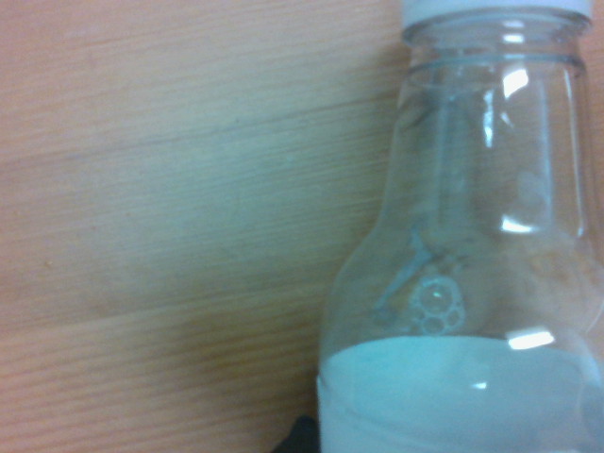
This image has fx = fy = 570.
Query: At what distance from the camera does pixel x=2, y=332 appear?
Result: Roughly 0.124 meters from the viewpoint.
